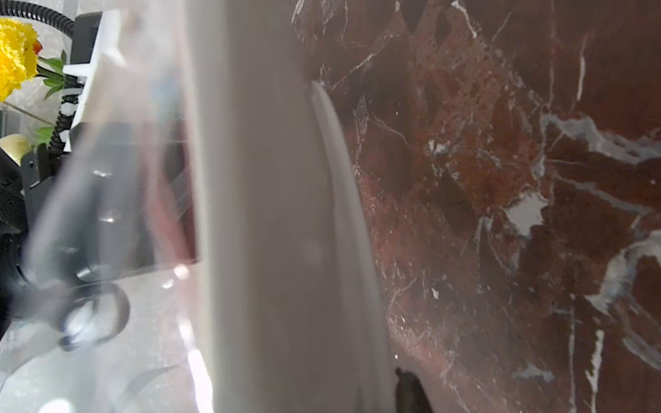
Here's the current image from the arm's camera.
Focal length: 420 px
How far is pixel column 497, row 65 to pixel column 7, row 131?
Options: 0.541 m | 0.129 m | 0.265 m | 0.063 m
Answer:
0.541 m
Could you figure out which of pixel column 7, row 131 and pixel column 522, row 335 is farther away?
Options: pixel column 522, row 335 | pixel column 7, row 131
Answer:
pixel column 7, row 131
Which of pixel column 47, row 183 and pixel column 653, row 72 is at the front, depth-wise?
Options: pixel column 47, row 183 | pixel column 653, row 72
Answer:
pixel column 653, row 72
Check the photo: how much farther is pixel column 379, row 71 than pixel column 497, row 65?
Options: 0.104 m | 0.224 m
Answer:
0.104 m
Find the depth of pixel column 477, row 1.
Options: 0.040 m | 0.085 m | 0.181 m
Answer:
0.181 m
Pixel column 522, row 335 and pixel column 653, row 72: distance?
Options: 0.051 m | 0.026 m | 0.101 m
Answer:
0.101 m
Estimate how far pixel column 47, row 183 lies from pixel column 477, row 1 in the physical scene.
Options: 0.216 m | 0.099 m | 0.472 m
Answer:
0.216 m
